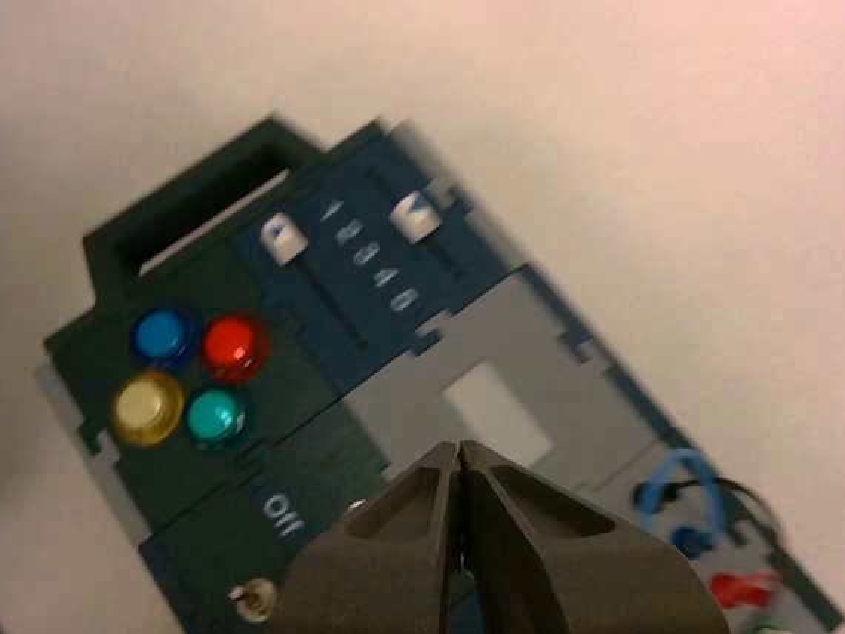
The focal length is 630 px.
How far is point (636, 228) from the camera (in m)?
0.39
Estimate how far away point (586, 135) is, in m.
0.41
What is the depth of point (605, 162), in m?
0.41
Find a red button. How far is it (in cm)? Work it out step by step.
Position in the image: (234, 345)
Endpoints: (225, 382), (241, 315)
Size in the image = √((241 - 225)² + (382 - 315)²) = 69 px
Actual size ≈ 3.1 cm
Distance = focal length · actual size / size in the image = 630 · 3.1 / 69 = 28.3 cm
